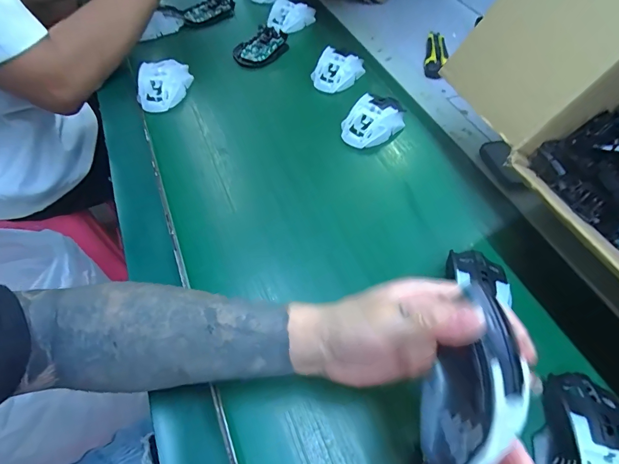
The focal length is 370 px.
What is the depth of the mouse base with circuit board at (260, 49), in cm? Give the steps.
Edges: (240, 66), (281, 31)
Real size ≈ 9.6 cm
Apparent size = √((281 - 240)² + (66 - 31)²) = 54 px
Depth = focal length × real size / apparent size = 370 × 9.6 / 54 = 65.8 cm
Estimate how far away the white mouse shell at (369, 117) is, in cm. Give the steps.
Edges: (340, 124), (405, 124)
Real size ≈ 9.2 cm
Apparent size = 405 - 340 = 65 px
Depth = focal length × real size / apparent size = 370 × 9.2 / 65 = 52.4 cm
